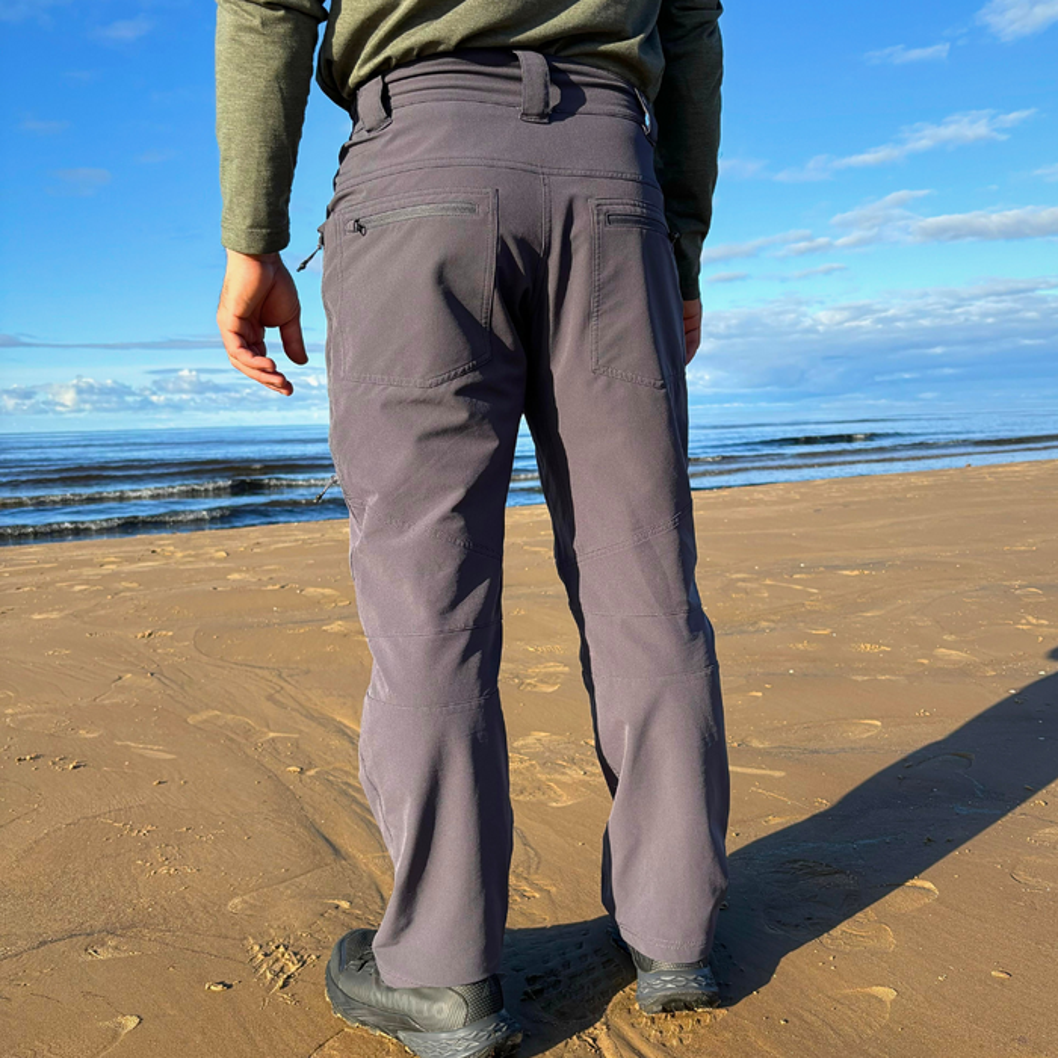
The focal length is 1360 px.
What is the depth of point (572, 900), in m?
1.807
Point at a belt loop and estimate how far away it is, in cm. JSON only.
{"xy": [535, 86], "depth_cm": 139.5}
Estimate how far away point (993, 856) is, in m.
1.871
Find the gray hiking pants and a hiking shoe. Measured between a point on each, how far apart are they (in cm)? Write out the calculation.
Gray hiking pants: at (428, 449), depth ≈ 140.2 cm
Hiking shoe: at (670, 983), depth ≈ 150.5 cm
Offset in the image plane ≈ 63.9 cm
Depth offset = 150.5 − 140.2 = 10.3 cm
Straight-line distance = √(offset in the image plane² + depth offset²) = √(63.9² + 10.3²) = 64.7 cm
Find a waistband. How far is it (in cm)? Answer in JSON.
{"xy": [501, 88], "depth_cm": 140.5}
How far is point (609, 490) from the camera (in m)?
1.488
